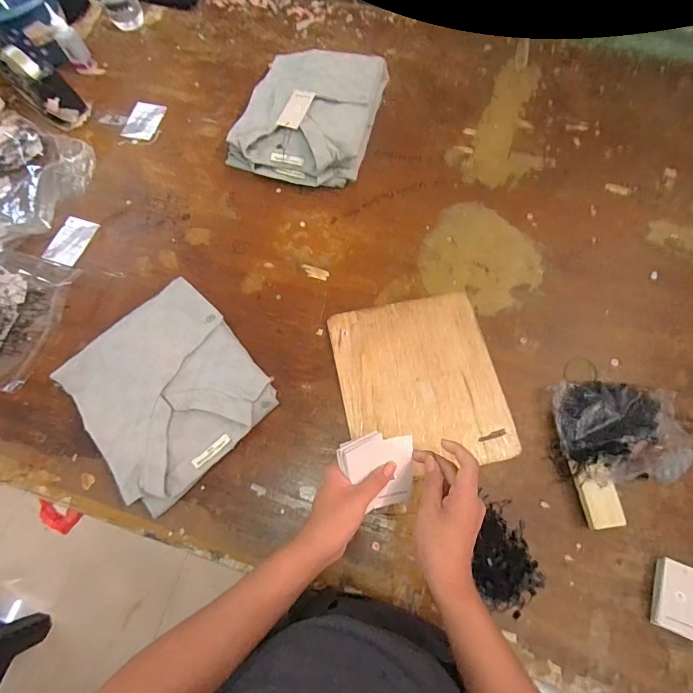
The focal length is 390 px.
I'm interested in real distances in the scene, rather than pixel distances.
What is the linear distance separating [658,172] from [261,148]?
2.497ft

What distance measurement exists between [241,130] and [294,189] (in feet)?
0.493

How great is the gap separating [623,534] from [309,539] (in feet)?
1.505

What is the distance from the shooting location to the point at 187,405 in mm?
602

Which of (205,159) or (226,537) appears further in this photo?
(205,159)

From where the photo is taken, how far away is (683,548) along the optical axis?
53.9 centimetres

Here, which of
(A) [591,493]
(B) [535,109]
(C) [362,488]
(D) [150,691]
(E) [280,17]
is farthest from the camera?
(E) [280,17]

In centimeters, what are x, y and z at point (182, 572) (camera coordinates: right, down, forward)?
(-49.9, 68.9, 120.2)

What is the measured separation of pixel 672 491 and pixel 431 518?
0.424m

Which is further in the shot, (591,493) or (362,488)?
(591,493)

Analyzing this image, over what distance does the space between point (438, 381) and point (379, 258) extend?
0.252m

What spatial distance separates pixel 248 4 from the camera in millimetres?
953

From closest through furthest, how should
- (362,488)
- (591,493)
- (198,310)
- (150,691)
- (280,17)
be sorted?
(150,691), (362,488), (591,493), (198,310), (280,17)

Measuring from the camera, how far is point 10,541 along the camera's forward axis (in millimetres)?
1264

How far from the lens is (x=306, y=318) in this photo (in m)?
0.689

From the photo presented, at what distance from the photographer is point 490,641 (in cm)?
34.2

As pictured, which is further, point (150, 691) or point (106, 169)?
point (106, 169)

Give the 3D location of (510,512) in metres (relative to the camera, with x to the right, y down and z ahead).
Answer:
(0.236, 0.239, 0.568)

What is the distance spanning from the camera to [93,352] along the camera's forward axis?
2.119 feet

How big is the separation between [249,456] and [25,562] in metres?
1.206

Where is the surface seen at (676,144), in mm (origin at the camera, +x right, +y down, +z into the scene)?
(657, -403, 784)

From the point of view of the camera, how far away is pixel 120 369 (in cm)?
62.8

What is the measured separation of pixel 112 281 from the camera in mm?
727
